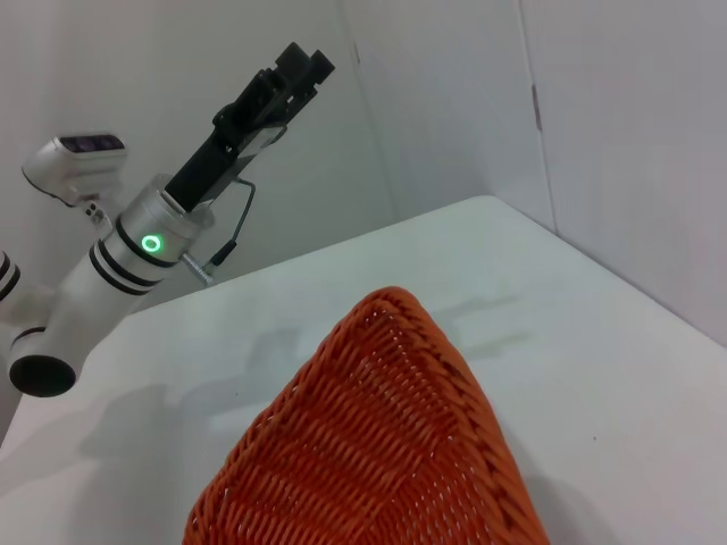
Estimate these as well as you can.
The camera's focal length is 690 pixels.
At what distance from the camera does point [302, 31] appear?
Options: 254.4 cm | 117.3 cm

117.3 cm

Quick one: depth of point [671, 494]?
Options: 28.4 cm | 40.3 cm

40.3 cm

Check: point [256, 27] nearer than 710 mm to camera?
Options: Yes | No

No

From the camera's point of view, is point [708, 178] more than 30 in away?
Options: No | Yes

No

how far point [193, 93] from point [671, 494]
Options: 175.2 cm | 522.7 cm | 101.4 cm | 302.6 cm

101.4 cm

